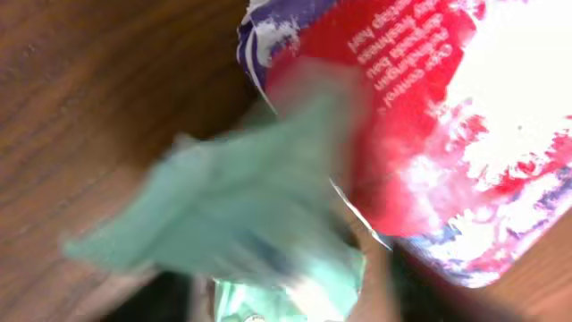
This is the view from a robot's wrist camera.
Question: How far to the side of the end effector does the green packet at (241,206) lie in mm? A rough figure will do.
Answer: left by 13mm

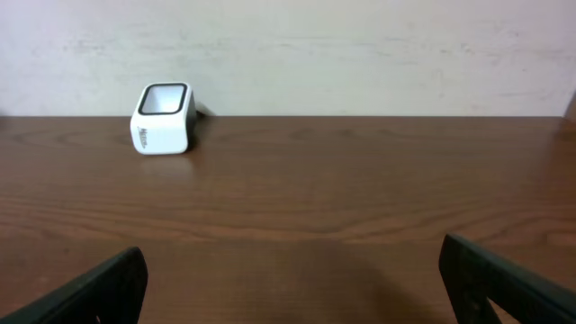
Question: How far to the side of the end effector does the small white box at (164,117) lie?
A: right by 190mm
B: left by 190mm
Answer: B

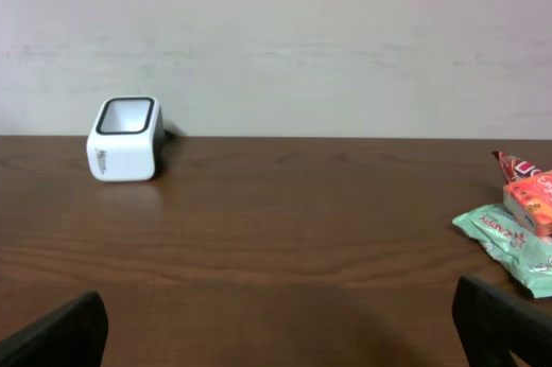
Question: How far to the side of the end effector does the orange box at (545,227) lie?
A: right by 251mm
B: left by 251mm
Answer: A

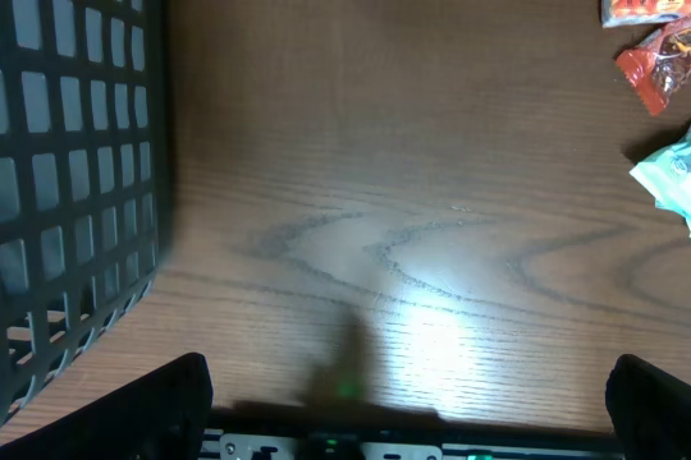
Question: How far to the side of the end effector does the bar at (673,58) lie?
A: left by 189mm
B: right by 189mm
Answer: B

